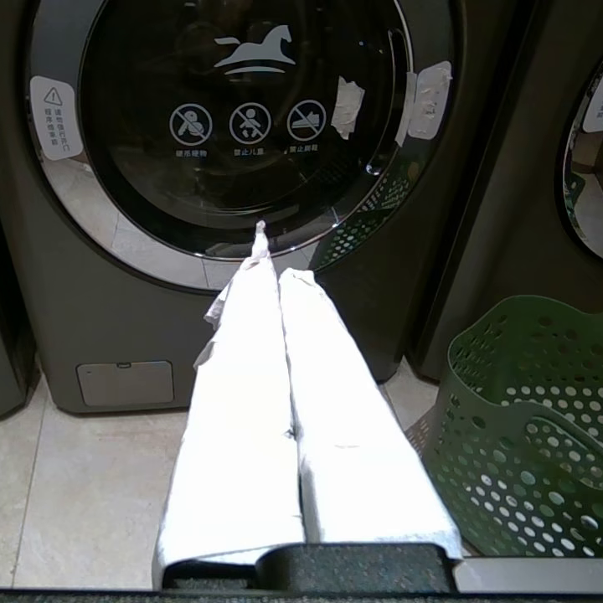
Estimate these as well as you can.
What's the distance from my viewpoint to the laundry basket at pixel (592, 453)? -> 59.6cm
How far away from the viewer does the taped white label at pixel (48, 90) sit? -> 61.4cm
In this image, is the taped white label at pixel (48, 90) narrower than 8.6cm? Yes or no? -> yes
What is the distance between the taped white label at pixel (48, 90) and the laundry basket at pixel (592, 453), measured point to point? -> 72.6cm
